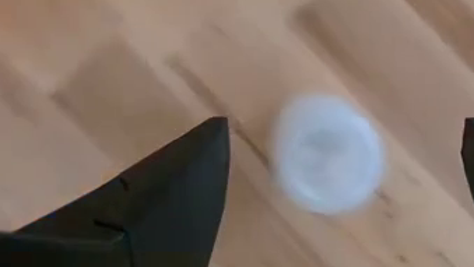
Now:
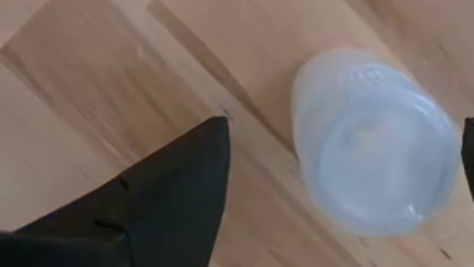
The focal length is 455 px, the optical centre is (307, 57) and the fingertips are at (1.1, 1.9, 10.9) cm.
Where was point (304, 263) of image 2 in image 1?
out of view
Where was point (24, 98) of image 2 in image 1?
[69, 131]
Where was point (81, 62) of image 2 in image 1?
[115, 102]
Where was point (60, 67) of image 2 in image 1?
[98, 107]
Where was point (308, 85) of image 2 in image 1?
[288, 120]
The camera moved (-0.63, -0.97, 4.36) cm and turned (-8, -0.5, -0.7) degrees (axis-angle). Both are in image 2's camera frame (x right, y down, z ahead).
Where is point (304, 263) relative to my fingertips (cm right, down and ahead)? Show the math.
In image 1: out of view, so can't triangulate
Depth ~ 15.1 cm
Right of the camera = (x - centre x) * depth / focal length = (304 - 307) * 15.1 / 455 = -0.1 cm
Down from the camera = (y - centre y) * depth / focal length = (263 - 57) * 15.1 / 455 = 6.8 cm
From the fingertips = (right, down, depth) - fingertips = (-0.1, 6.8, 15.1) - (1.1, 1.9, 10.9) = (-1.2, 4.9, 4.2) cm
Between the fingers? no
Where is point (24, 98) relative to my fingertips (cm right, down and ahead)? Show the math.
In image 1: (69, 131)
Lens distortion: small
With the camera's turn undone = (69, 131) rotated by (8, 0.5, 0.7) degrees = (76, 64)
Shift in x = 76 - 24 = 52 px
Pixels from centre = 76 - 307 = -231 px
Depth = (focal length * move right - pixels from centre * move ahead) / shift = (455 * (-0.63) - (-231) * 4.36) / 52 = (-286.65 - (-1007.16)) / 52 = 720.51 / 52 = 13.9 cm
Right of the camera ~ -8.8 cm
Down from the camera ~ 1.3 cm
From the fingertips = (right, down, depth) - fingertips = (-8.8, 1.3, 13.9) - (1.1, 1.9, 10.9) = (-9.9, -0.6, 3.0) cm
Between the fingers? no
